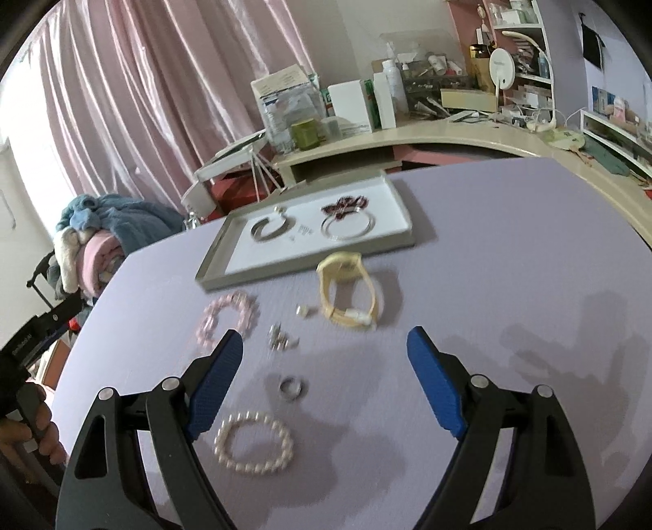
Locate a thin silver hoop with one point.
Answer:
(346, 226)

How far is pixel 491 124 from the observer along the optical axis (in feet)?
1.94

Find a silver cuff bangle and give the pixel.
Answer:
(267, 228)

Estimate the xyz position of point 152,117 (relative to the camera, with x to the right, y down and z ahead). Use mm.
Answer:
(-801, -684, 803)

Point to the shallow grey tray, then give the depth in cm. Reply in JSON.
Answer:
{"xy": [222, 261], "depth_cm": 37.8}

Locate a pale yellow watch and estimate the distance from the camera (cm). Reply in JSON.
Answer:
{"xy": [349, 294], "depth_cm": 26.1}

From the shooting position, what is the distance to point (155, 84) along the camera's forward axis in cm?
68.0

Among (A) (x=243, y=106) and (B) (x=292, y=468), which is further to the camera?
(A) (x=243, y=106)

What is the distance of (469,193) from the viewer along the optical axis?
329 millimetres

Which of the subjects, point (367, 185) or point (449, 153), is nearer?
point (367, 185)

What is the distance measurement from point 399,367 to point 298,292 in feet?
0.47

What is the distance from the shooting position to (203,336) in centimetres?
27.2

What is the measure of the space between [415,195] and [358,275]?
0.19 m

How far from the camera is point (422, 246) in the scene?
0.919 feet

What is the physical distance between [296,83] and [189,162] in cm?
61.1

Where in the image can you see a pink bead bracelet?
(228, 318)

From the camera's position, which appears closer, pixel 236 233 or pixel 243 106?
pixel 236 233

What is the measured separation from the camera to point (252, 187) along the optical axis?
811mm

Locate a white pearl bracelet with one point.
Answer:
(253,444)

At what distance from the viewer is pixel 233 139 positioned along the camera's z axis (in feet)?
3.22

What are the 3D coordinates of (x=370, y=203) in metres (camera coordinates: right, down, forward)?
(0.069, -0.096, 0.378)

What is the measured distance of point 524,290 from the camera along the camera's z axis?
192 mm

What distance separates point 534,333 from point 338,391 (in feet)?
0.59
